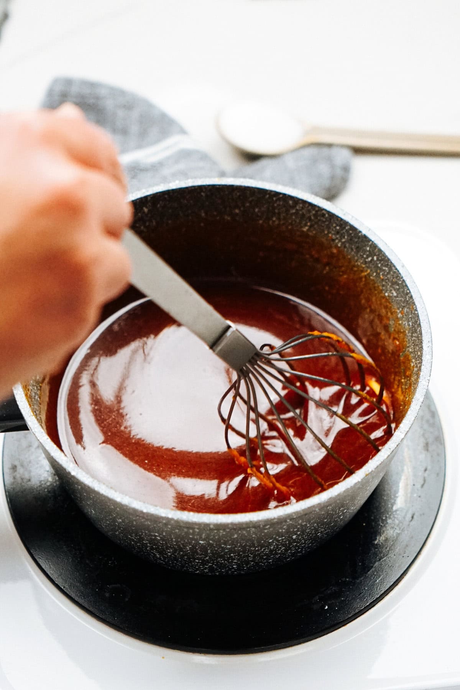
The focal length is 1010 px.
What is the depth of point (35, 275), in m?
0.278
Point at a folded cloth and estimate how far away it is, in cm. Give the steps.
Location: (179, 152)
Edges: (43, 104), (343, 187)
Span in pixels = √((343 − 43)² + (187 − 104)²) = 311 px
True span ≈ 16.6 cm
Distance from the camera = focal length × true span / span in pixels = 1010 × 16.6 / 311 = 53.9 cm
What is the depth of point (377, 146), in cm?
56.2
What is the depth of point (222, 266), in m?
0.487
